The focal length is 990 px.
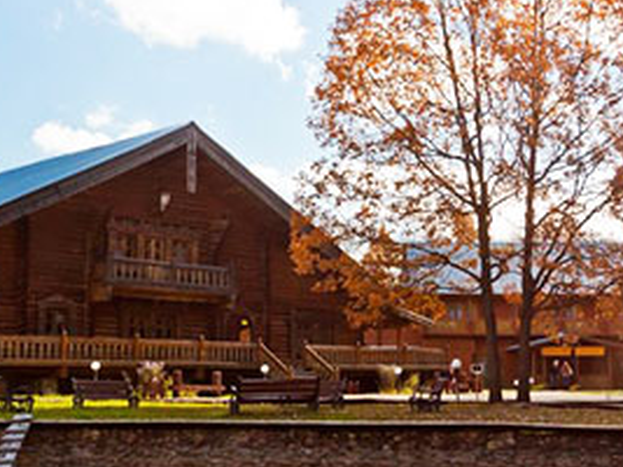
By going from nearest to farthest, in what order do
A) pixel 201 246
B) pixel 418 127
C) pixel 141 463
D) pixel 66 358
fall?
pixel 141 463 → pixel 418 127 → pixel 66 358 → pixel 201 246

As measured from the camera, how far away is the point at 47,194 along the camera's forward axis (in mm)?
29458

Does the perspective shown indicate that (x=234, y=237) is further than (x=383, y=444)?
Yes

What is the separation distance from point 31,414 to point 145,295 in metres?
13.5

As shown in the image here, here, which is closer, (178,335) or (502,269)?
(502,269)

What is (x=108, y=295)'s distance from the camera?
31375 millimetres

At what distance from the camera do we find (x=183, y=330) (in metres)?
34.3

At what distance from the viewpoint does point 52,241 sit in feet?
105

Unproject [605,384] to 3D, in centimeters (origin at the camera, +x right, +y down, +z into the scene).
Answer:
(1532, 790, 5216)

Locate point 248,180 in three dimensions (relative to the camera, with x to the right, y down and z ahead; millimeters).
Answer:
(-2173, -1780, 33766)

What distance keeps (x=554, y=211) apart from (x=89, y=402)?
12.3m

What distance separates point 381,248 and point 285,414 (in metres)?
5.39

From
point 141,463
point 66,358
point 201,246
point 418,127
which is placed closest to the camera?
point 141,463

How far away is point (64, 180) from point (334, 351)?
440 inches

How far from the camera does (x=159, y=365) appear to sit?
28079mm

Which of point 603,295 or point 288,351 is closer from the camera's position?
point 603,295

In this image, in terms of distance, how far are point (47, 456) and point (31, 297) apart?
15.2 m

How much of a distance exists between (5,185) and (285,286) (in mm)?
10757

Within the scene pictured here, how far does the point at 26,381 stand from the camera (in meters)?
29.6

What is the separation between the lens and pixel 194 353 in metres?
31.9

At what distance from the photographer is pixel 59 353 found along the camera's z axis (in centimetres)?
2897

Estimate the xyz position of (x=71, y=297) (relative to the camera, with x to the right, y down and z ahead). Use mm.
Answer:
(-7895, 2105, 31901)

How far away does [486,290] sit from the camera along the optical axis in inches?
947
